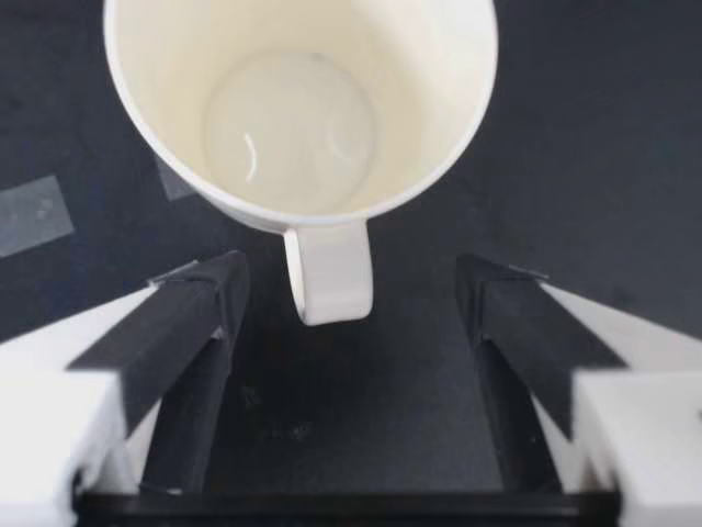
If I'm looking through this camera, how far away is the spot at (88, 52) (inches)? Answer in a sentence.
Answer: Along the camera's viewing axis, the spot at (88, 52) is 8.3 in out.
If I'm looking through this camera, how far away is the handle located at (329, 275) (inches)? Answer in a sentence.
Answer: Along the camera's viewing axis, the handle located at (329, 275) is 5.8 in out.
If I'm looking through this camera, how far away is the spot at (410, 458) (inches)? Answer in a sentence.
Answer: Along the camera's viewing axis, the spot at (410, 458) is 8.4 in out.
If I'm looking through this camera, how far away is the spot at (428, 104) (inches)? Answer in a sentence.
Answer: Along the camera's viewing axis, the spot at (428, 104) is 6.6 in out.
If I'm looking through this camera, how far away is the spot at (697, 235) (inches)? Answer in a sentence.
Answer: Along the camera's viewing axis, the spot at (697, 235) is 9.1 in out.
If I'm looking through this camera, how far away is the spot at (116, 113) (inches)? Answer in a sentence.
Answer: Along the camera's viewing axis, the spot at (116, 113) is 8.3 in out.
